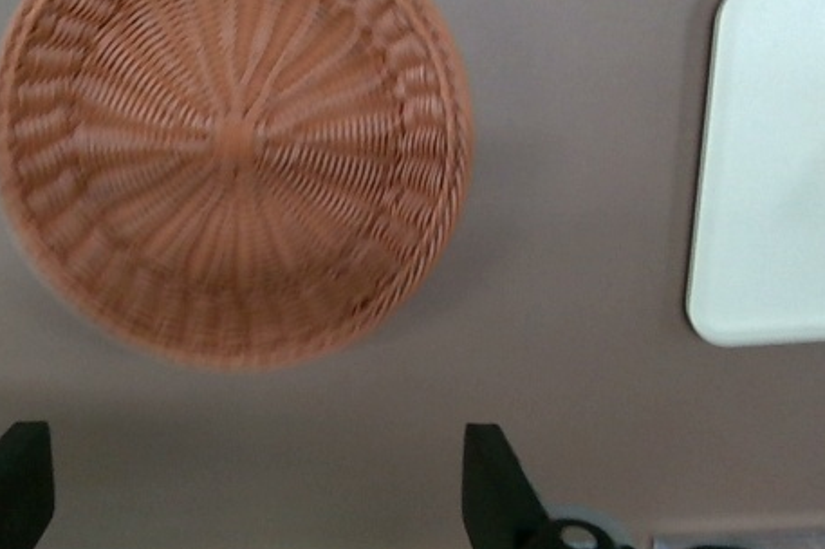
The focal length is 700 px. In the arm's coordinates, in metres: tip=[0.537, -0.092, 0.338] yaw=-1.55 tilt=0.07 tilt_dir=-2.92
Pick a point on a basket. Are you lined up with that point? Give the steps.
Basket: pixel (230, 129)
Where the gripper would land: (287, 177)
Gap right in the picture ≈ -0.037 m
Gap up in the picture ≈ 0.034 m
Picture right, in the arm's axes = (cos(yaw), sin(yaw)) = (cos(-1.55), sin(-1.55)) = (0.021, -1.000)
Picture up, in the arm's axes = (-sin(yaw), cos(yaw)) = (1.000, 0.021)
Move = gap right × picture right + gap up × picture up = -0.037 × (0.021, -1.000) + 0.034 × (1.000, 0.021) = (0.033, 0.038) m
Target = tip + move = (0.537, -0.092) + (0.033, 0.038) = (0.570, -0.054) m
Length of the move = √(0.033² + 0.038²) = 0.050 m
Lined up (within 0.02 m)? 0.050 ≥ 0.02, so no
